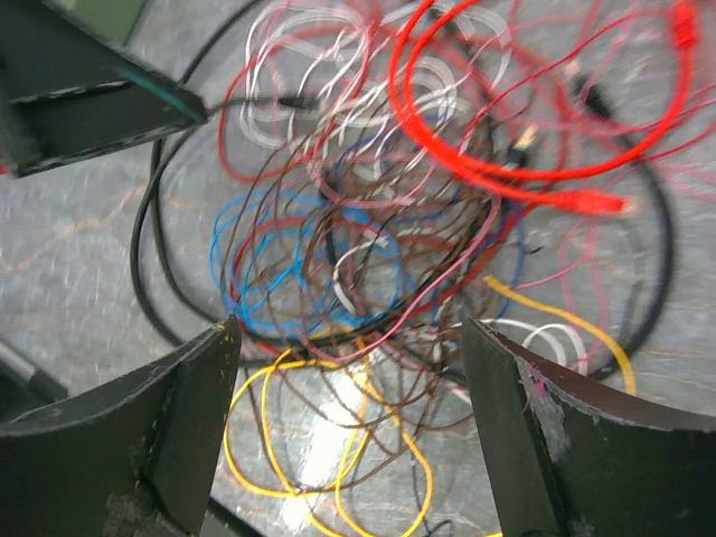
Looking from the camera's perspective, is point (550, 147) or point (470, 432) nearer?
point (470, 432)

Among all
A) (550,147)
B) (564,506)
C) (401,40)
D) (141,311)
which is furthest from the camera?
(141,311)

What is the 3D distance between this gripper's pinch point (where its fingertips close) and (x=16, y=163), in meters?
0.130

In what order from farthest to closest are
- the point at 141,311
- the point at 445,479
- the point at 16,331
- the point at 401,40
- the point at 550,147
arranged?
the point at 16,331
the point at 141,311
the point at 401,40
the point at 550,147
the point at 445,479

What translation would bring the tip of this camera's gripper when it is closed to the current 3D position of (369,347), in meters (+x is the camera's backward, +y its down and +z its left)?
(-0.112, 0.026, -0.010)

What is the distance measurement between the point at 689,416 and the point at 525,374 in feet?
0.102

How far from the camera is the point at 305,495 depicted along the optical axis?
281mm

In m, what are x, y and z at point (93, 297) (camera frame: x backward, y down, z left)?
(-0.382, 0.024, 0.231)

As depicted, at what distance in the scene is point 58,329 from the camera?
0.386m

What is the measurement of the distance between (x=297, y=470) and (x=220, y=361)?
0.193m

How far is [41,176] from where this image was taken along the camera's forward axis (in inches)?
17.55

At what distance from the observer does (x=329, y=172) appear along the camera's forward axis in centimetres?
33.0

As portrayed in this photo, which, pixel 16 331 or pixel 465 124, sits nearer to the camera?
pixel 465 124

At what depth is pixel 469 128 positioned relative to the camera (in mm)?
301

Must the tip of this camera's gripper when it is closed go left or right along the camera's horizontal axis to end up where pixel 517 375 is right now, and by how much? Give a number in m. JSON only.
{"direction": "right", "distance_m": 0.038}

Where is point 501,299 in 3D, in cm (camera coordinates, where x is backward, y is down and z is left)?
(-27.3, 1.8, -9.1)

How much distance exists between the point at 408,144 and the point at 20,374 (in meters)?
0.390

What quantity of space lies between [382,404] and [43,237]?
0.372m

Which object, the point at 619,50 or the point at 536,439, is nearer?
the point at 536,439

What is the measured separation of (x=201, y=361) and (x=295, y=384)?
19.9 cm

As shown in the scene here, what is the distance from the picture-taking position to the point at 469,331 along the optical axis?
0.138m

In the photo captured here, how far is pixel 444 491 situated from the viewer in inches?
10.12

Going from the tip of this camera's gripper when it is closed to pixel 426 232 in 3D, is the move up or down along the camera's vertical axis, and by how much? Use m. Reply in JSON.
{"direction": "up", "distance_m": 0.046}

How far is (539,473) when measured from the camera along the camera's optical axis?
87 mm

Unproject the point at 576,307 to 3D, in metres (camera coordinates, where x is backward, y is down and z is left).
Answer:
(-0.260, 0.022, -0.132)

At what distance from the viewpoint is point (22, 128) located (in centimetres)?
15.3

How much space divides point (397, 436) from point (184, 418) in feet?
0.648
